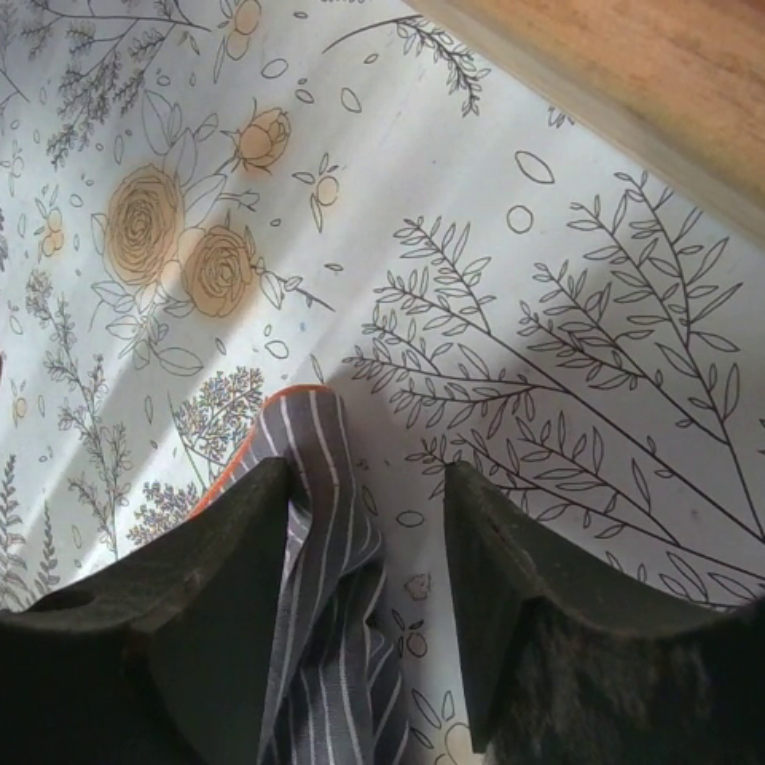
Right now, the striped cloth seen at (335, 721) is 2.3 inches from the gripper tips.
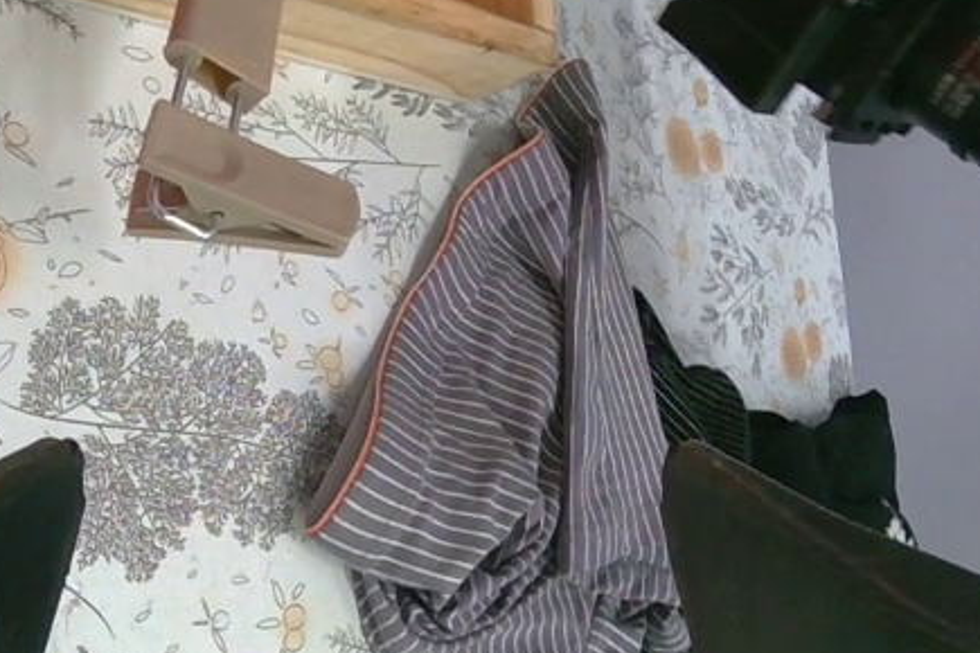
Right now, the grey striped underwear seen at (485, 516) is 9.0 inches from the gripper tips.
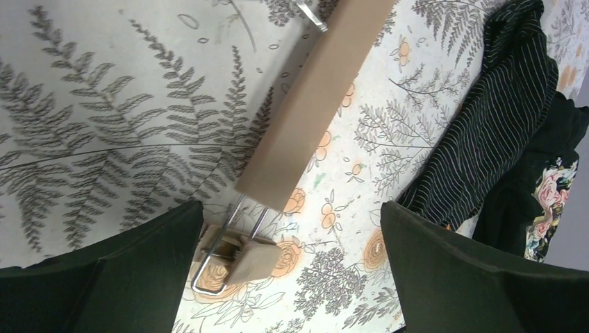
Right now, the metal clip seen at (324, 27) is 3.8 inches from the gripper tips.
